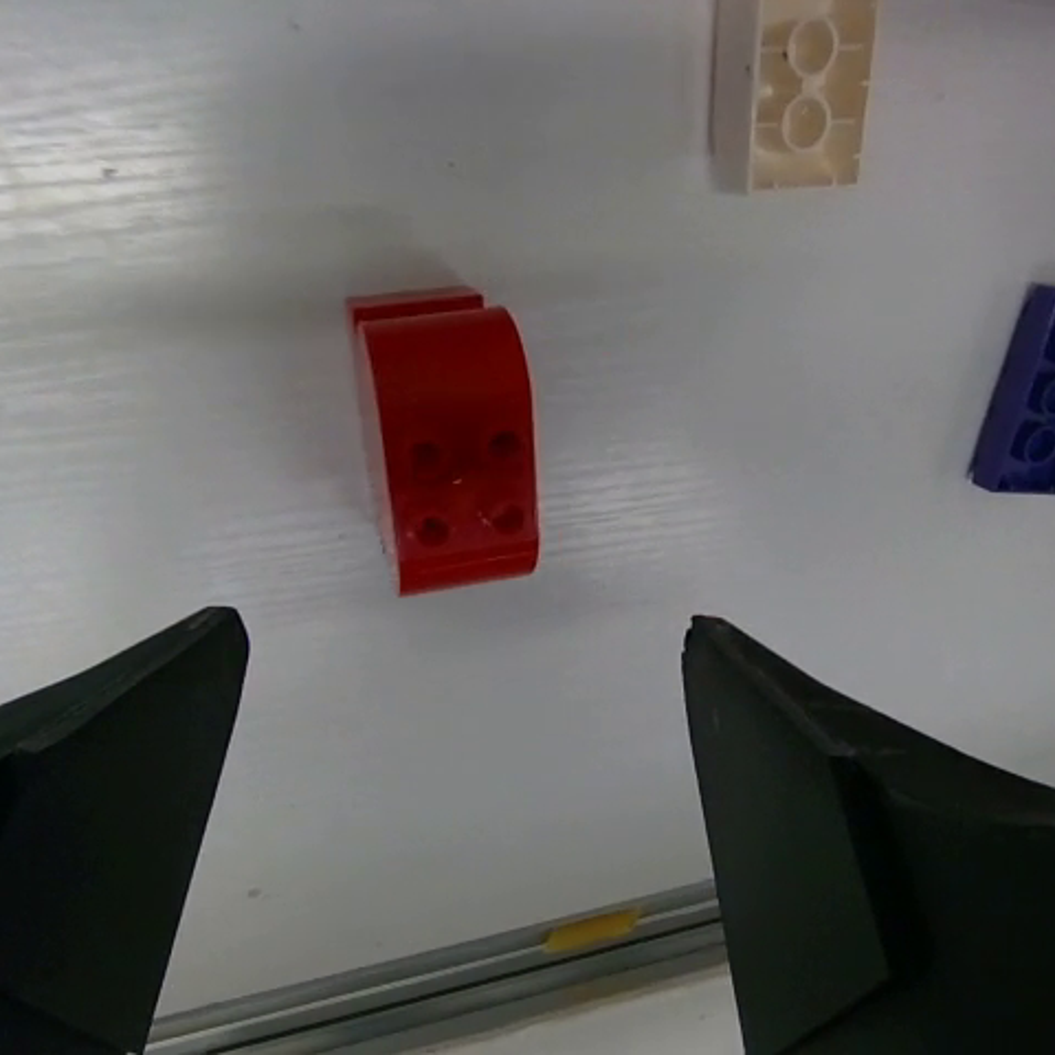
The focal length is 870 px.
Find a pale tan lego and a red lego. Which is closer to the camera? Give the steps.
Pale tan lego: at (792, 60), depth ≈ 19.9 cm
Red lego: at (440, 361), depth ≈ 17.5 cm
Depths: 17.5 < 19.9
Closer to the camera: red lego
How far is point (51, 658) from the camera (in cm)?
23.2
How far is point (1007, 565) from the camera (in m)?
0.302
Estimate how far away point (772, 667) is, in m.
0.116
